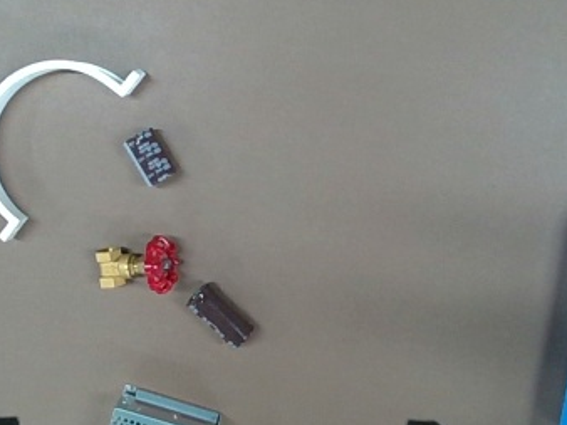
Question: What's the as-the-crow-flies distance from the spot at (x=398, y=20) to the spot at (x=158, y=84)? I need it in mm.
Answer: 222mm.

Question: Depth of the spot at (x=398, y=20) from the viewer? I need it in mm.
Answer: 580mm.

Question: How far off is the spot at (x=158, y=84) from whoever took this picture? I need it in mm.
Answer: 585mm.

